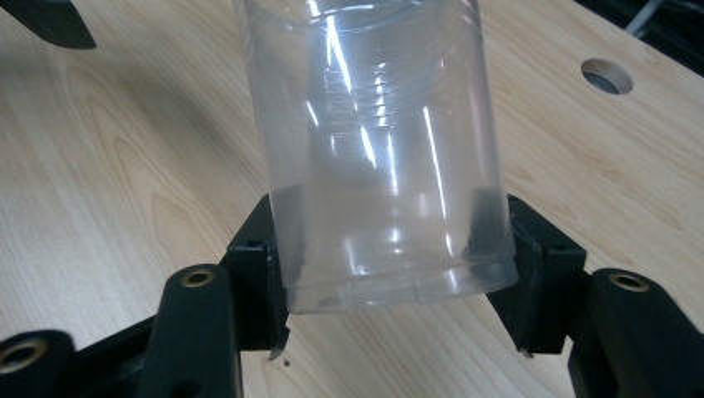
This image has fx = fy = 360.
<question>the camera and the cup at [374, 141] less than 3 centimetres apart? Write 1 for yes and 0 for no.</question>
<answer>0</answer>
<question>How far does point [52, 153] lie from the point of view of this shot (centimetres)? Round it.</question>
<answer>approximately 24 centimetres</answer>
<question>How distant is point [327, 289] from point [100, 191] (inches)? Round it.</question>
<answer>approximately 9 inches</answer>
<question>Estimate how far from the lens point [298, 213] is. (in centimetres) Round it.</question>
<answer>approximately 7 centimetres</answer>
